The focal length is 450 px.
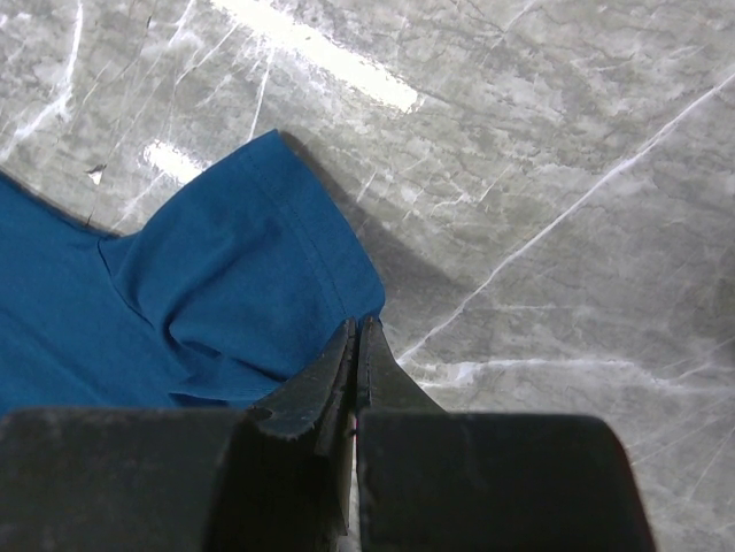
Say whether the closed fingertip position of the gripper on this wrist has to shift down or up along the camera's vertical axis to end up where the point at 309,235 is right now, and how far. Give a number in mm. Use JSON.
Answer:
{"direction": "up", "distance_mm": 38}

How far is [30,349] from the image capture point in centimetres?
30.6

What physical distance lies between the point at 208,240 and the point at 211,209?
17mm

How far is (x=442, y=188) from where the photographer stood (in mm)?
214

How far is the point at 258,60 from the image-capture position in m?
0.217

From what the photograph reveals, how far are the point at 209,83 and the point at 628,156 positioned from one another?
0.658ft

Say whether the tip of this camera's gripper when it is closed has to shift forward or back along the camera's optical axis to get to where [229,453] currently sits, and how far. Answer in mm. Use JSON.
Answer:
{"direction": "back", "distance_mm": 116}

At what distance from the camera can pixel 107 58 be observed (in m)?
0.234

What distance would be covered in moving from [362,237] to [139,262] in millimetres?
131

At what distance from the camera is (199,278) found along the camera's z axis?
24.8 centimetres

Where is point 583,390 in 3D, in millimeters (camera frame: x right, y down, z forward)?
(104, 59, 226)

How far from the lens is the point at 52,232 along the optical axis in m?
0.270

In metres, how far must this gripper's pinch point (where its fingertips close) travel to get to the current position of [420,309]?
0.089

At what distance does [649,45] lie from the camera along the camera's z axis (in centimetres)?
17.9

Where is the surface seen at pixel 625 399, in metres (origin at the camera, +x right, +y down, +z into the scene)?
(0.123, 0.062, 0.222)

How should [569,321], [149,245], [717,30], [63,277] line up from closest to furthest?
[717,30] → [569,321] → [149,245] → [63,277]

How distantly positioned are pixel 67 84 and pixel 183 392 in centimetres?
18.5

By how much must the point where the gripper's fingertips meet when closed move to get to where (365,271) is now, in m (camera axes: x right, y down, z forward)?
(0.000, -0.019, 0.079)

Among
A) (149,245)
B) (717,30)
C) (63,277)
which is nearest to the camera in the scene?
(717,30)

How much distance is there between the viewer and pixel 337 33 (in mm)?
205

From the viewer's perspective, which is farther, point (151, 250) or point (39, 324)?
point (39, 324)

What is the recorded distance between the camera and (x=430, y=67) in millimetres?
200

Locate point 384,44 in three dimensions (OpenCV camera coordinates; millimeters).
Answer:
(3, -103, 202)

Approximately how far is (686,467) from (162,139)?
31.9 cm

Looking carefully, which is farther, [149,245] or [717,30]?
[149,245]

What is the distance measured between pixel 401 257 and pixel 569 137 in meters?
0.094

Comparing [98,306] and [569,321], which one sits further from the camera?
[98,306]
